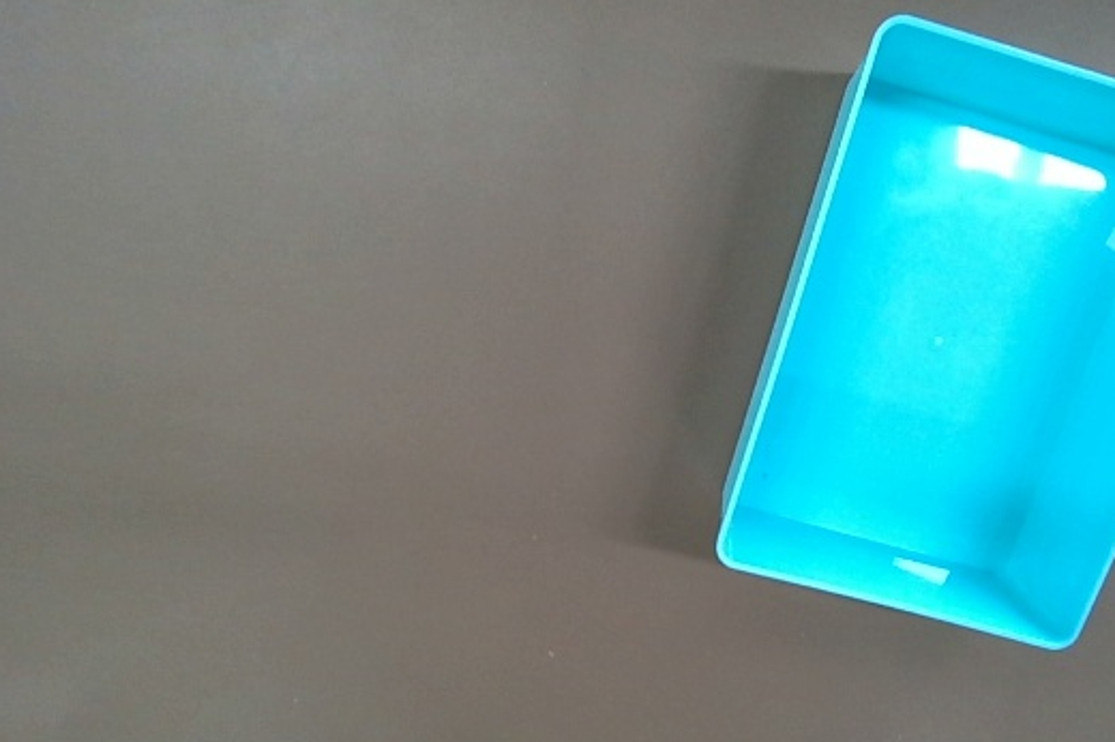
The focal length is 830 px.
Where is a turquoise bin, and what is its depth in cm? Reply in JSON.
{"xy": [1032, 232], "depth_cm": 55.1}
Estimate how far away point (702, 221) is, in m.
0.553
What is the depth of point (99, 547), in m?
0.621
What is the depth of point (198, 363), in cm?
58.2
